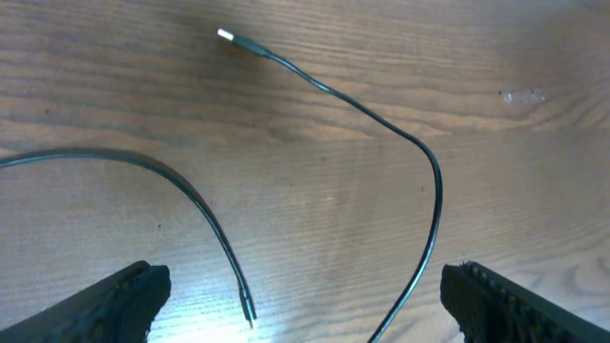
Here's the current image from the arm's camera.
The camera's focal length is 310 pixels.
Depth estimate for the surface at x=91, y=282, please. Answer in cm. 20.2 centimeters
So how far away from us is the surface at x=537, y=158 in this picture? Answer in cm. 39.5 centimeters
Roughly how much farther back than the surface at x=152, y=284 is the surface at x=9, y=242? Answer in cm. 9.8 centimeters
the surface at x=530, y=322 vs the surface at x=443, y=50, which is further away The surface at x=443, y=50
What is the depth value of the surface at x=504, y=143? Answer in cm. 37.4 centimeters
